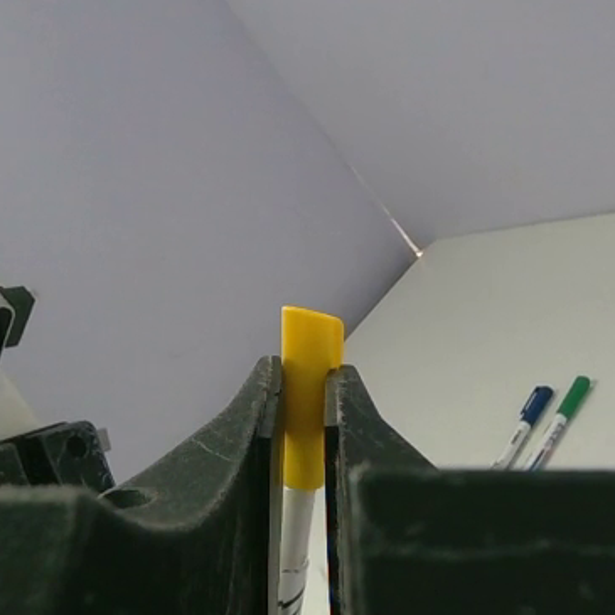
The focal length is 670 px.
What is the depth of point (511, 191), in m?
0.825
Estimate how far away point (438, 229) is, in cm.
98.6
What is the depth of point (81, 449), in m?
0.227
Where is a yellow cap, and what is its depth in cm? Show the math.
Pixel: (314, 334)
Opposite edges: (312, 312), (312, 489)
Apparent size = 489 - 312 = 177 px
True size ≈ 4.0 cm
Depth = focal length · true size / apparent size = 670 · 4.0 / 177 = 15.1 cm
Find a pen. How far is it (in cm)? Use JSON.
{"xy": [534, 408], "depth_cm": 56.0}
